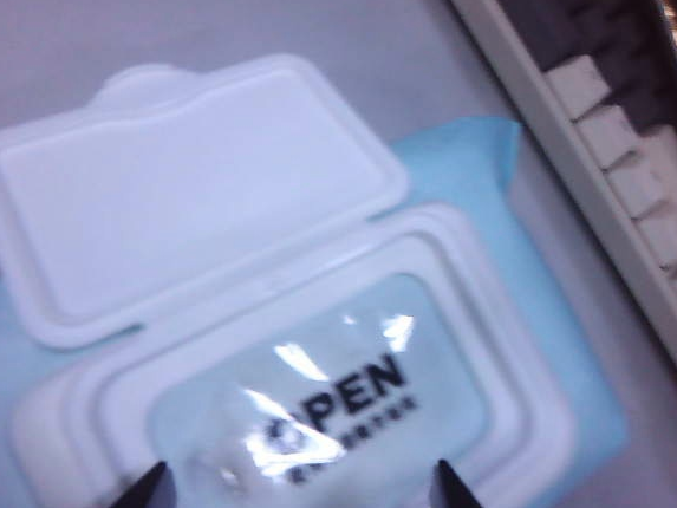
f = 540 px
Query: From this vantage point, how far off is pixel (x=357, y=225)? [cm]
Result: 13.6
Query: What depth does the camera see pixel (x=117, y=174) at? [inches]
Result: 5.4
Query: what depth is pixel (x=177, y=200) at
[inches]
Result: 5.3
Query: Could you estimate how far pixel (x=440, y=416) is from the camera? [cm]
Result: 12.6
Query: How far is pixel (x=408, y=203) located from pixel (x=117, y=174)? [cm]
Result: 7.5
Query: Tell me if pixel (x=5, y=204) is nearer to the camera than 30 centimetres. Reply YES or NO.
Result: YES.
